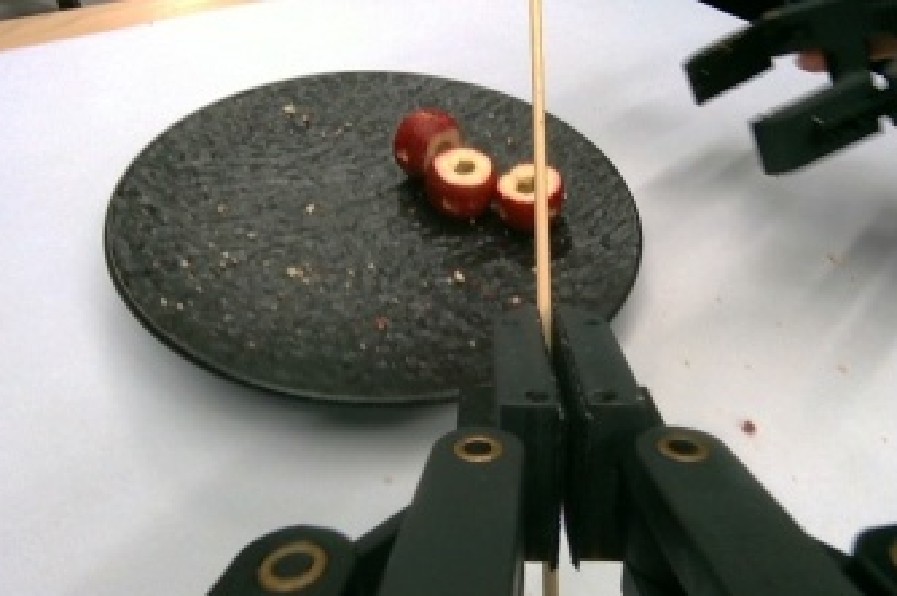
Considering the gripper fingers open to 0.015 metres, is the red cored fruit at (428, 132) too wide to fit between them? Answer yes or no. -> Yes
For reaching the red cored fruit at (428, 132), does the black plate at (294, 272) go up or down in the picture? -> Up
